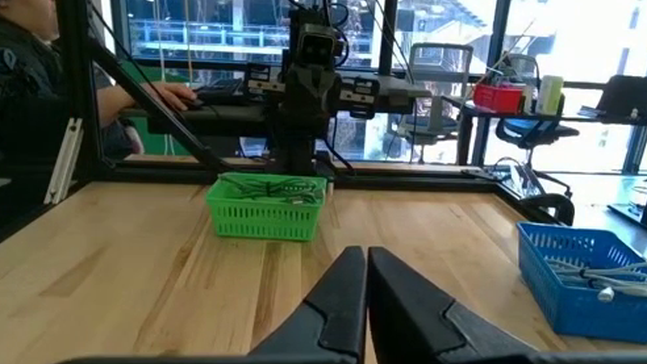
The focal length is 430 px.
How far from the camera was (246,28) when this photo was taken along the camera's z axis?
11.309 feet

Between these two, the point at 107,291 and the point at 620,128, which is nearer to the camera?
the point at 107,291

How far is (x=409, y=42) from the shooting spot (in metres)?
3.546

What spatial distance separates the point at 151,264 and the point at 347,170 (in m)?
0.424

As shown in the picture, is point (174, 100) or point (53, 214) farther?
point (174, 100)

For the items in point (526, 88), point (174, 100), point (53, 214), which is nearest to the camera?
point (53, 214)

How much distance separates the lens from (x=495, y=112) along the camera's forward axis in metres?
2.261

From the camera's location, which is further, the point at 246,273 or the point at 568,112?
the point at 568,112

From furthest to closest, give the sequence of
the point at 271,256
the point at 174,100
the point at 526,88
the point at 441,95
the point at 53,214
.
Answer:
the point at 441,95 > the point at 526,88 > the point at 174,100 > the point at 53,214 > the point at 271,256

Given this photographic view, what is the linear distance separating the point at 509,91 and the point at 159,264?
2.190 meters

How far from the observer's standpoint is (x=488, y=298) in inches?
17.77

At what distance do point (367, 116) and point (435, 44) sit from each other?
109.30 inches

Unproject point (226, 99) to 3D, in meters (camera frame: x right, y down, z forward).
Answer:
(-0.264, -0.227, 1.179)

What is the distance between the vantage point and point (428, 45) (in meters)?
3.144

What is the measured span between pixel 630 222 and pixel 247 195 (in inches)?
129.44

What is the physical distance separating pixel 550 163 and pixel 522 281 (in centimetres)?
360.9

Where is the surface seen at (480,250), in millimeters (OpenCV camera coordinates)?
(209, 91, 561)

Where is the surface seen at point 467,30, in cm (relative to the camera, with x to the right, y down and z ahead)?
(119.9, -125.8, 354.3)

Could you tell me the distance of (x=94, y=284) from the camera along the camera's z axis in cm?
43.9

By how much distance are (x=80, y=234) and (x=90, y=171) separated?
22.2 centimetres

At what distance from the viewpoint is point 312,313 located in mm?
69

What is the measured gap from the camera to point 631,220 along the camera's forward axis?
2.976 meters

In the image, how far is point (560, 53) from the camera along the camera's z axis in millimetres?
3626
